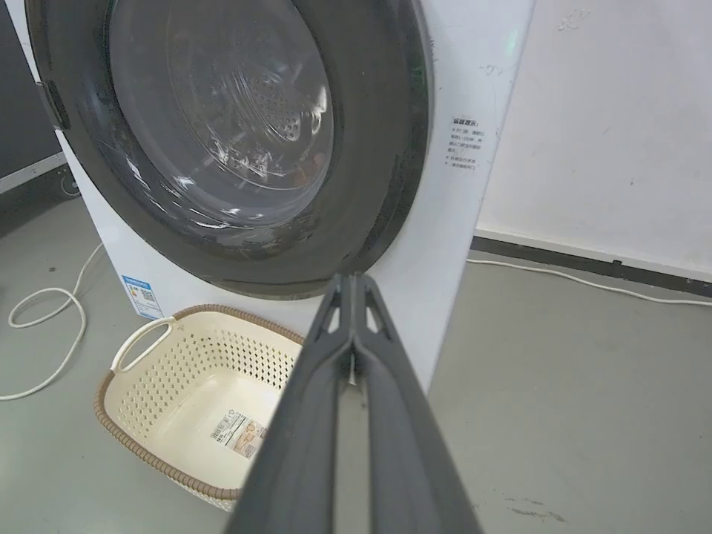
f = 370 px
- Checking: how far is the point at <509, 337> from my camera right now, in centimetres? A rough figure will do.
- 79 centimetres
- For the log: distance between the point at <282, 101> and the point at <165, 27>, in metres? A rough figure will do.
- 0.16 metres
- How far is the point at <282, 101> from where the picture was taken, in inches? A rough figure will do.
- 16 inches
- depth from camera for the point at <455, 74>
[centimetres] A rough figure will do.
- 31 centimetres
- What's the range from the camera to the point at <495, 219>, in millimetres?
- 962 millimetres
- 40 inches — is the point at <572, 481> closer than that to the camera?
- yes
